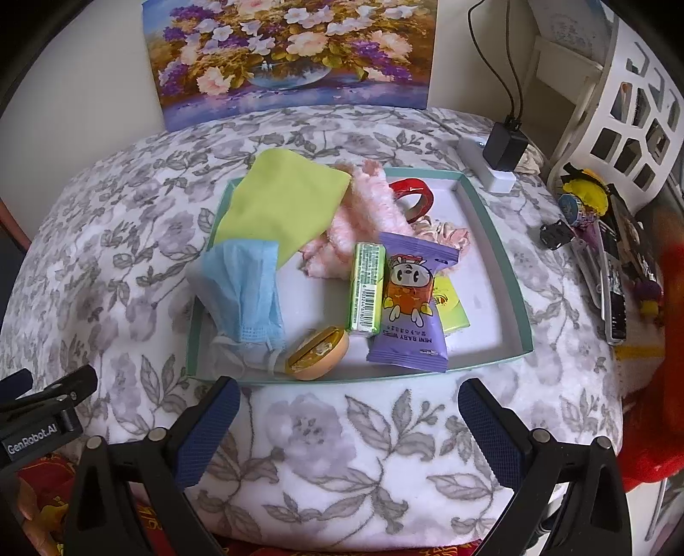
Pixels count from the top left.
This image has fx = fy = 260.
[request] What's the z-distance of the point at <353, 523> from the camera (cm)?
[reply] 15.1
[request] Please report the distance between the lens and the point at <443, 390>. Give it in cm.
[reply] 20.2
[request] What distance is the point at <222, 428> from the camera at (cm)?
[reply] 8.6
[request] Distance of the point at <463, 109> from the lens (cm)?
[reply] 46.0
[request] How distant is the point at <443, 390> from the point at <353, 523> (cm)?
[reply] 13.4
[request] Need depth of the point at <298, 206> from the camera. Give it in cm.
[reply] 20.3
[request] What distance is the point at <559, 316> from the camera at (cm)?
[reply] 23.2
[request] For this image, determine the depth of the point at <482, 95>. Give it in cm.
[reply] 41.9
